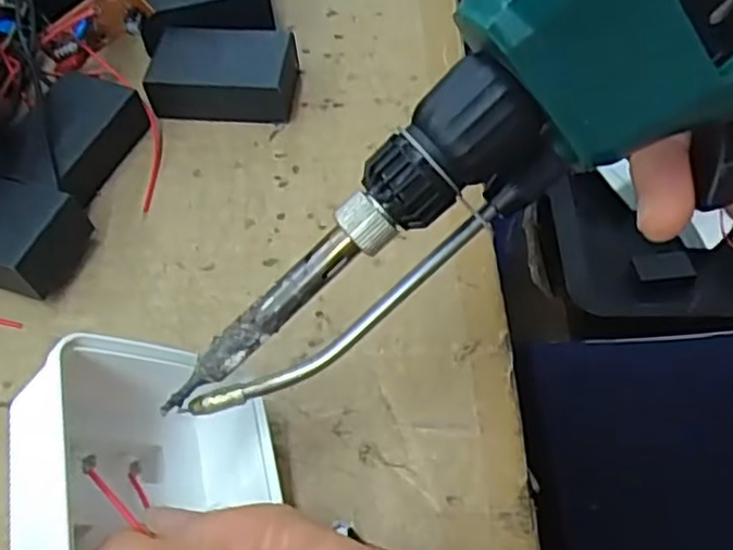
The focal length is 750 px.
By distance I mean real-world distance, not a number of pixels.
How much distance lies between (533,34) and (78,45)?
0.605ft

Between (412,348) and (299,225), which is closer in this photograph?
(412,348)

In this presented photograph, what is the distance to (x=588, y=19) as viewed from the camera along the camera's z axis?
141mm

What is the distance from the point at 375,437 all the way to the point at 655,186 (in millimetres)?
94

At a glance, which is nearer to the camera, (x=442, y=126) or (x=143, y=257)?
(x=442, y=126)

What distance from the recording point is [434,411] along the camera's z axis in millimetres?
201

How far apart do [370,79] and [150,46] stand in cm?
8.1

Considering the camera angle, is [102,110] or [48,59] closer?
[102,110]

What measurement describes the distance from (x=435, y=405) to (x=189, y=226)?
0.323 feet

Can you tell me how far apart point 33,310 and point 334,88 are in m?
0.126

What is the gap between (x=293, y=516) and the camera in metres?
0.150

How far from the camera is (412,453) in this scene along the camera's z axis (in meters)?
0.195

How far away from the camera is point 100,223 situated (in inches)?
9.49

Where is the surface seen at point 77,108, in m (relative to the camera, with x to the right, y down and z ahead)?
(-0.095, -0.055, 0.244)

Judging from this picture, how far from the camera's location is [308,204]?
242 millimetres

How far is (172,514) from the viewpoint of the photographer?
15.8 cm

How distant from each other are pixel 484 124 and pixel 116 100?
0.150 m

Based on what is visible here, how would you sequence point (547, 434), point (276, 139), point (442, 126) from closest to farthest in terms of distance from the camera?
point (442, 126)
point (276, 139)
point (547, 434)

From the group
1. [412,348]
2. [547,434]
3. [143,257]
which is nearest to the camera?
[412,348]

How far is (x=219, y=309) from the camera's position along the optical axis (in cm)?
22.2

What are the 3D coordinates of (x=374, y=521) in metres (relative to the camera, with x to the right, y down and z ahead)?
(0.002, 0.062, 0.187)

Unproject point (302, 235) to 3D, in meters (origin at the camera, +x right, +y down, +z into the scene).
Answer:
(-0.020, -0.013, 0.236)

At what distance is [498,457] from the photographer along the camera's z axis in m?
0.194
